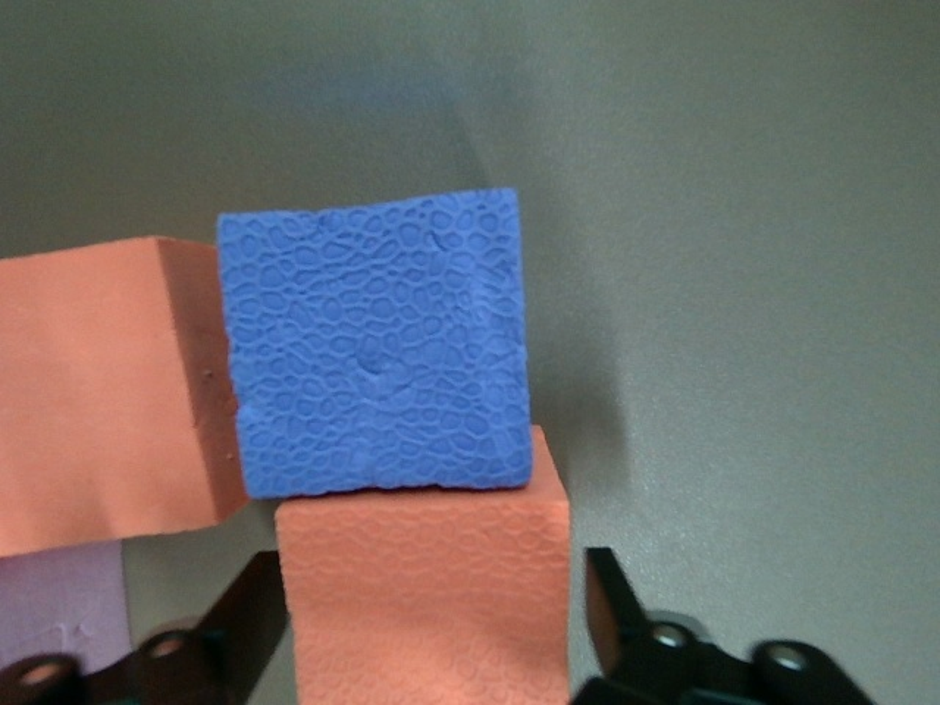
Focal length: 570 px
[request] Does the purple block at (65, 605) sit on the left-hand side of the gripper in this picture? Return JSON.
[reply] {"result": true}
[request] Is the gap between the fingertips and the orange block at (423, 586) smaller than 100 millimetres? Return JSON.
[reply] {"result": true}
